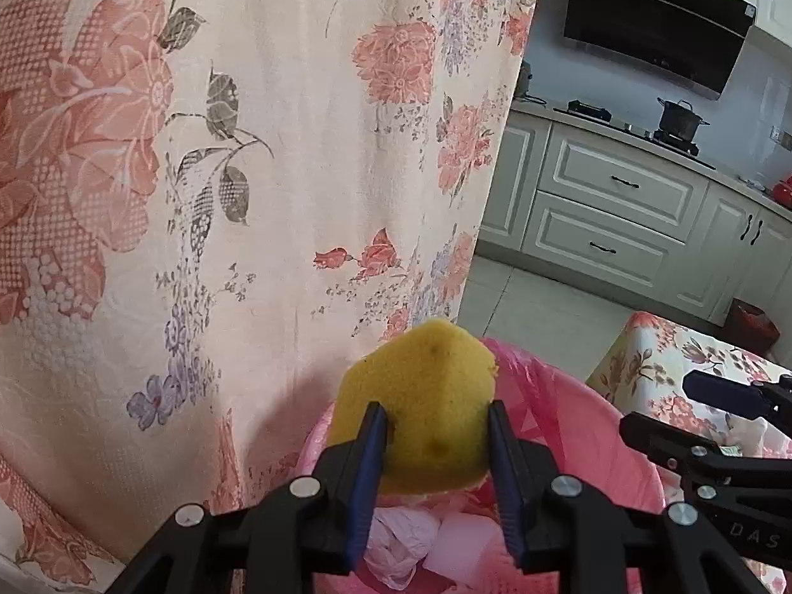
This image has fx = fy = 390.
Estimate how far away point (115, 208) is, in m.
0.076
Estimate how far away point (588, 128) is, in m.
1.394
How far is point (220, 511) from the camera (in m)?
0.152
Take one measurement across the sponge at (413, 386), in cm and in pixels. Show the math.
True size ≈ 5.6 cm
Edges: (403, 495), (419, 325)
Size in pixels = √((419 - 403)² + (495 - 325)²) = 171 px
